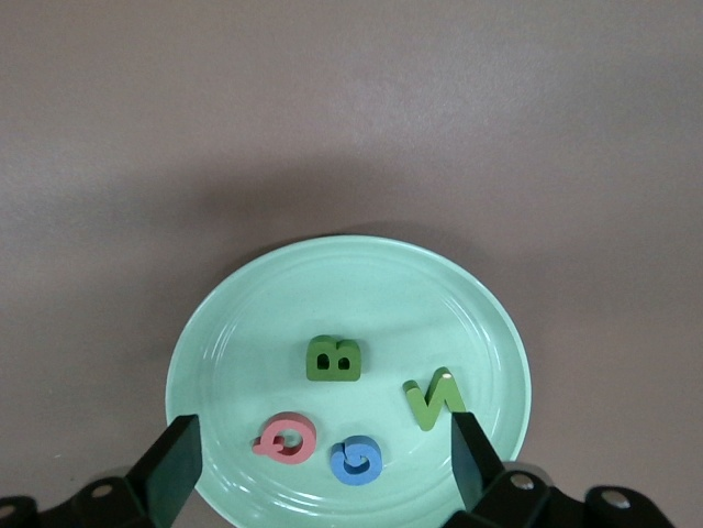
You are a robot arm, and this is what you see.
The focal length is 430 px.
Query: Along the viewing direction, how far away is the mint green plate? I need it in centimetres. Round it.
Result: Somewhere near 24cm.
Query: Not the length, the width: how wide is the pink letter? I need it in centimetres. Round it.
Result: Approximately 3cm.
Query: depth of the pink letter
I need it in centimetres. Round it.
Result: The camera is 25cm from the pink letter.
